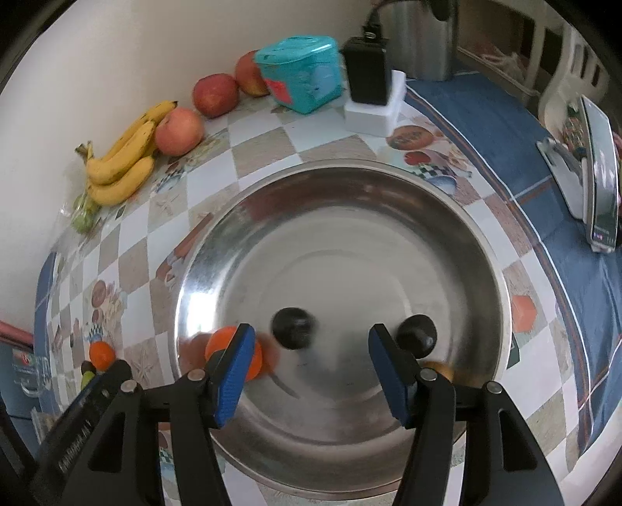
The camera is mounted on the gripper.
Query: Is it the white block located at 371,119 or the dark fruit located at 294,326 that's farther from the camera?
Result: the white block
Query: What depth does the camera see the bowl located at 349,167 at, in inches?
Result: 6.5 inches
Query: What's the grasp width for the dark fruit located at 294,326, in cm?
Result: 3.0 centimeters
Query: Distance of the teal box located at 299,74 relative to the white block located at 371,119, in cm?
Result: 9.4 centimeters
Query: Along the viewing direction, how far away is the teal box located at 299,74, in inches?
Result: 7.6 inches
